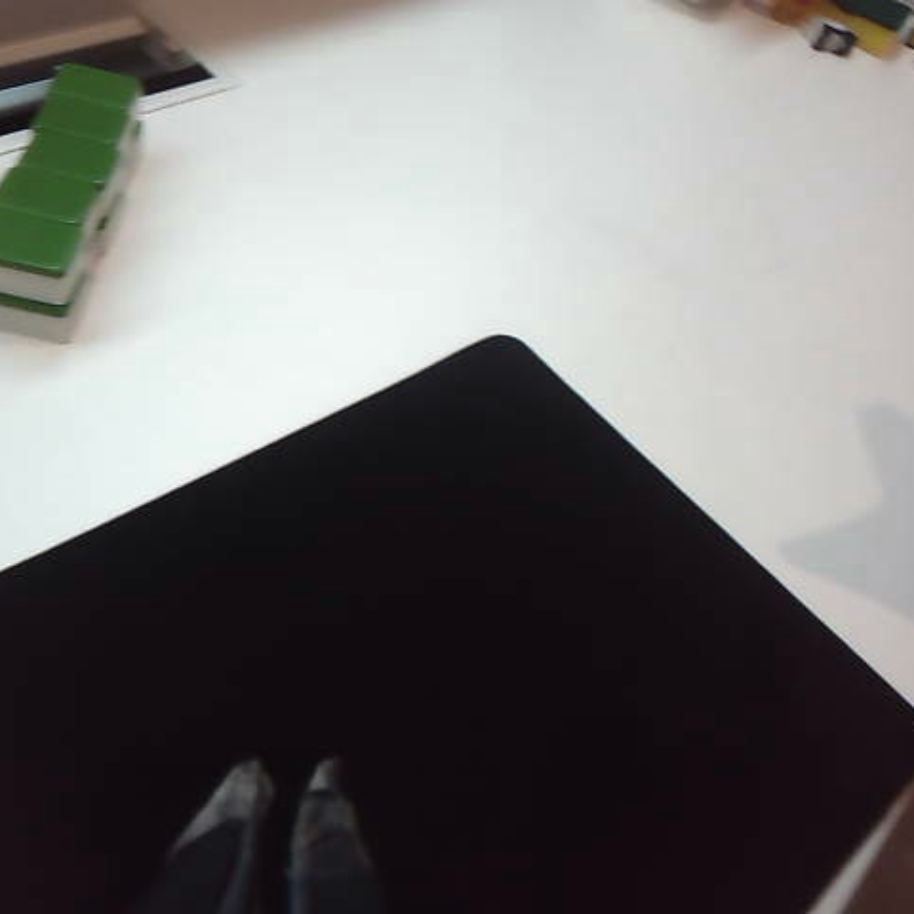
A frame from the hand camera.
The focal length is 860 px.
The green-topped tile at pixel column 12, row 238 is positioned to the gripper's left.
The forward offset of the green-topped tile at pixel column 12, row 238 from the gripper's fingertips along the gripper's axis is 32.7 cm.
